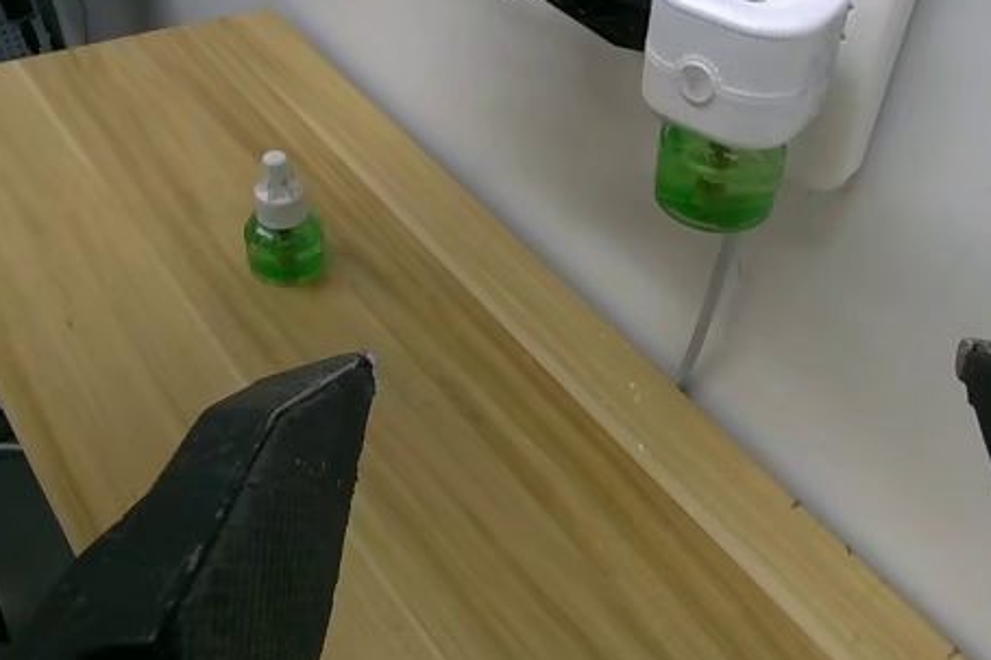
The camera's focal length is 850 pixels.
Input: Judging by the image, how wide do you think the green liquid bottle at column 282, row 231 is (centimetres)?
Output: 3.5 centimetres
